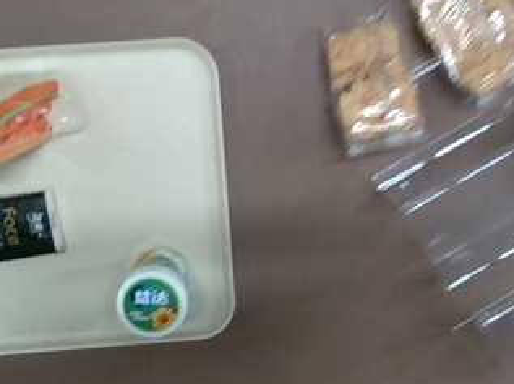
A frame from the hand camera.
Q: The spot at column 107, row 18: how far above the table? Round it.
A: 0.00 m
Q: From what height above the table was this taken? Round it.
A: 0.55 m
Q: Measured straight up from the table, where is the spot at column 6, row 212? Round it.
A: 0.03 m
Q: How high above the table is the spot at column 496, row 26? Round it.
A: 0.04 m
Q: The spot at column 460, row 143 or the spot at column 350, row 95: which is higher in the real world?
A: the spot at column 350, row 95
